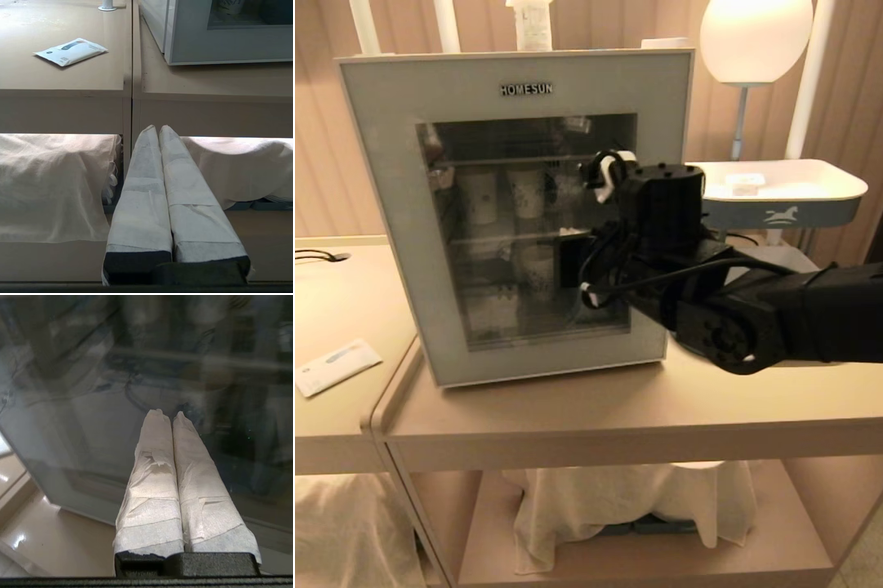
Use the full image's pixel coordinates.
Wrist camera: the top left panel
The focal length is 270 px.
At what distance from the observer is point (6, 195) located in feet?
2.510

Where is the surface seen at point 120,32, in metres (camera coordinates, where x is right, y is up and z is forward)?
(-0.065, 0.286, 0.674)

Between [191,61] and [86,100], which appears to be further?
[191,61]

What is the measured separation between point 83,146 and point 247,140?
0.466 m

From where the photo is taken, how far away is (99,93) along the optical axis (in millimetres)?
465

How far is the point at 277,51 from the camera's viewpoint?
545 millimetres

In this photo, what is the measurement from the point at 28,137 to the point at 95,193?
26.7 cm

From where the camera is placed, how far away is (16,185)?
2.474 ft

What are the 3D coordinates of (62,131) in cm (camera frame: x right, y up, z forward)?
(-16.5, 2.9, 51.9)

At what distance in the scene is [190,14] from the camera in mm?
473

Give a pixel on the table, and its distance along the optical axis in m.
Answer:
(240, 83), 0.509 m

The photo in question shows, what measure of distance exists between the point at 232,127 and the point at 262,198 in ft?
1.530

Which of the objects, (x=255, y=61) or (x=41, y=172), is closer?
(x=255, y=61)

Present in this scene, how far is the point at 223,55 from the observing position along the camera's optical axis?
20.98 inches

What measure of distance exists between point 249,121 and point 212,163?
0.257 meters

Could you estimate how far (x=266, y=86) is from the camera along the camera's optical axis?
506mm

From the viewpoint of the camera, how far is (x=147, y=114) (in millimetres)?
507
